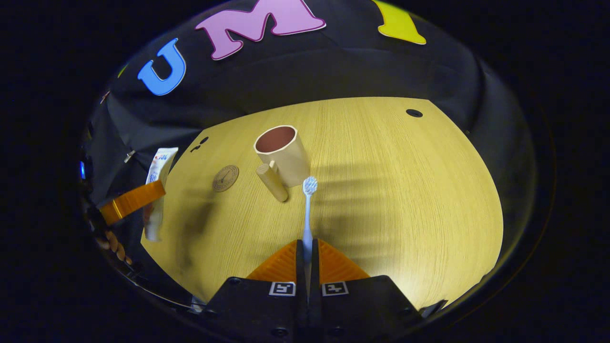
What's the distance from my viewpoint to the round brown coaster at (225,178)? Answer in cm. Use a full sentence. -> The round brown coaster at (225,178) is at a depth of 36.3 cm.
Say whether the spot at (398,149) is located less than 70 cm from the camera that shot this. Reply YES or NO. -> YES
Measure how far the cream cup at (285,157) and the table at (381,191) are from each other. Answer in cm. Use a full sentence. -> Going straight from the cream cup at (285,157) to the table at (381,191) covers 17.1 cm.
Find the depth of the table at (381,191). Answer in cm. Use a full sentence. -> Along the camera's viewing axis, the table at (381,191) is 23.6 cm out.
Can you tell me whether the spot at (355,198) or the spot at (406,258) is closer to the camera? Use a full sentence. -> The nearer to the camera, of the spot at (355,198) and the spot at (406,258), is the spot at (406,258).
Which of the spot at (335,148) and the yellow wood-grain bench at (405,191) is at the greater distance from the camera? Use a full sentence. -> Of the spot at (335,148) and the yellow wood-grain bench at (405,191), the one sitting further away is the spot at (335,148).
Find the depth of the cream cup at (285,157). Answer in cm. Use a full sentence. -> The image puts the cream cup at (285,157) at a depth of 23.5 cm.
